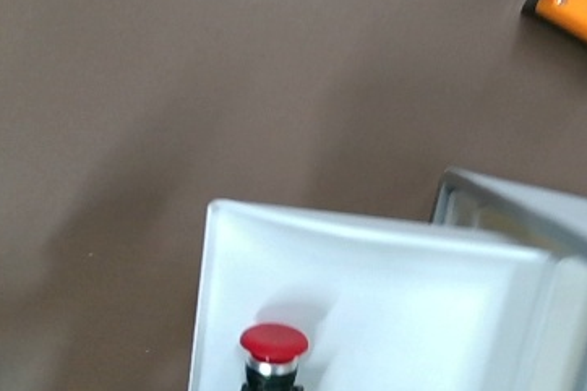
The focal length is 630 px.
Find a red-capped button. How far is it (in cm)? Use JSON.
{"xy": [279, 344], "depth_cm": 33.3}
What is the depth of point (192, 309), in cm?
52.5
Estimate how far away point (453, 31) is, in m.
0.50
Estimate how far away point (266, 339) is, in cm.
33.4
